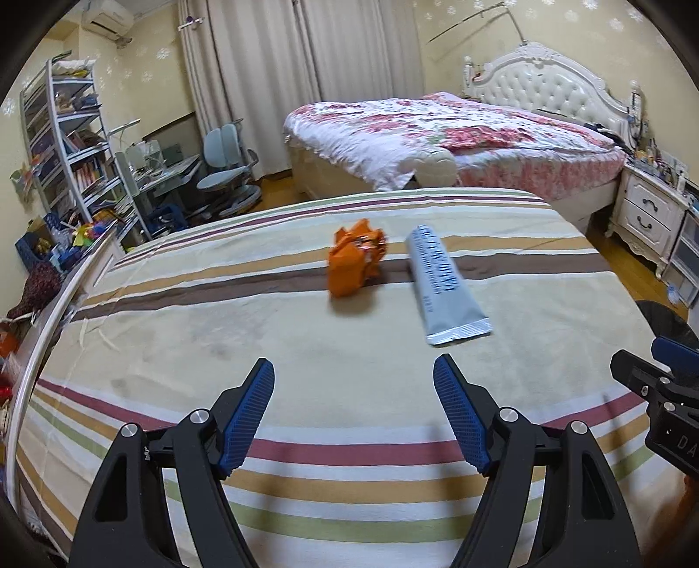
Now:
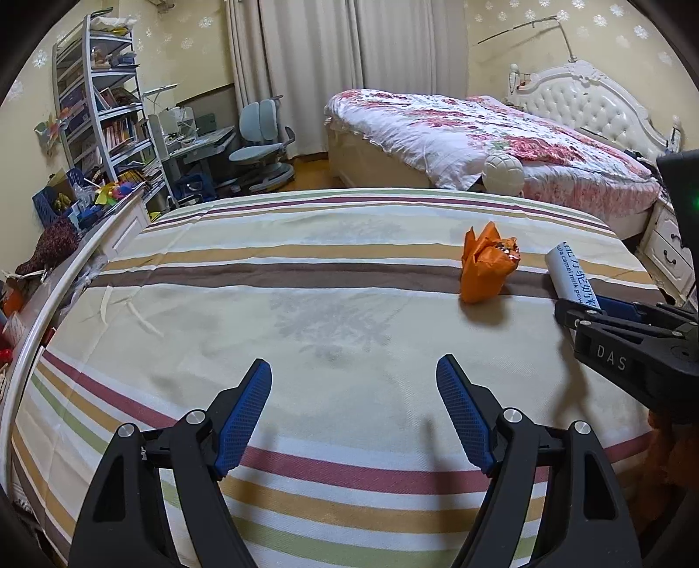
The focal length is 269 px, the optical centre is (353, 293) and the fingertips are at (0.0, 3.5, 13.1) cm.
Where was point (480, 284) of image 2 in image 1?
[337, 278]
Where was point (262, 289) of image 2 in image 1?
[185, 306]
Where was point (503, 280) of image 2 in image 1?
[358, 271]
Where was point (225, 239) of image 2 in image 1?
[167, 269]
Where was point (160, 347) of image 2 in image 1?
[118, 360]
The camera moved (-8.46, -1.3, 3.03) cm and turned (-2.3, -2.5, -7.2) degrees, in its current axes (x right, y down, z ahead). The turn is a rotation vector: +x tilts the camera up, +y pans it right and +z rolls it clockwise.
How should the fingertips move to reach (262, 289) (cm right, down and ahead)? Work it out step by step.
Match in image 1: (185, 306)
Lens distortion: too large to triangulate
Depth ≈ 21.0 cm
Right of the camera ≈ -7.4 cm
Down from the camera ≈ -0.4 cm
From the fingertips = (right, down, depth) − fingertips = (-7.4, -0.4, 21.0) − (0.0, 3.5, 13.1) = (-7.4, -3.9, 7.9) cm
Between the fingers? no
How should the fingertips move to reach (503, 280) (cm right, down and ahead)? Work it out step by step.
Match in image 1: (358, 271)
Lens distortion: too large to triangulate
Depth ≈ 15.8 cm
Right of the camera ≈ 9.9 cm
Down from the camera ≈ -0.9 cm
From the fingertips = (right, down, depth) − fingertips = (9.9, -0.9, 15.8) − (0.0, 3.5, 13.1) = (9.9, -4.4, 2.7) cm
Between the fingers? no
